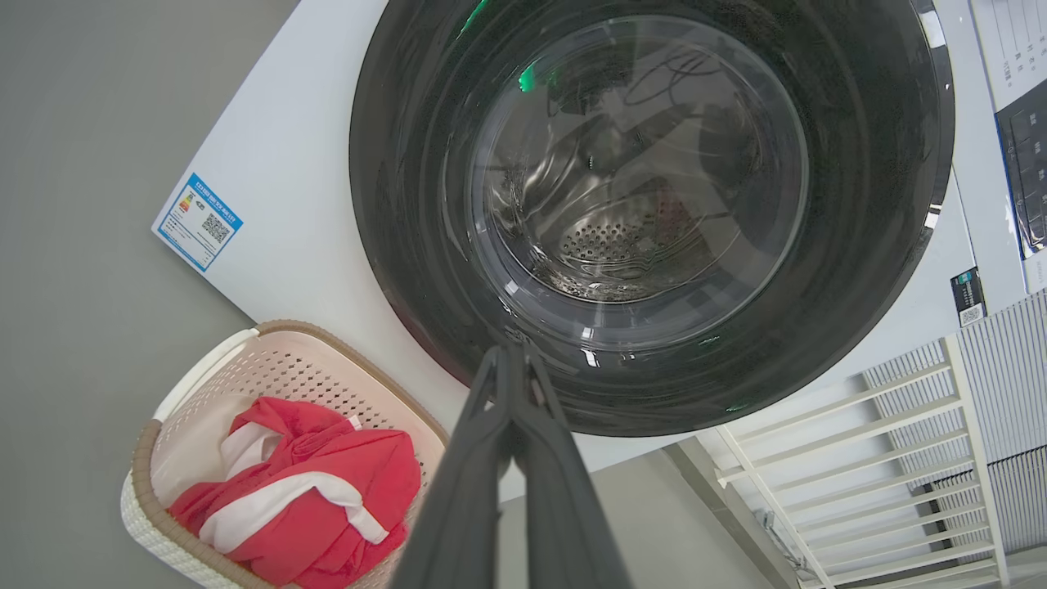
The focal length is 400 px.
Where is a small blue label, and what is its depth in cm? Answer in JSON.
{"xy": [201, 223], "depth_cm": 41.4}
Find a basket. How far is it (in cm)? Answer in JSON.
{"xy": [285, 361], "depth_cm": 41.7}
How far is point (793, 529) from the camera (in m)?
1.325
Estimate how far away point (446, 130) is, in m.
0.315
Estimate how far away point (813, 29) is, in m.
0.254
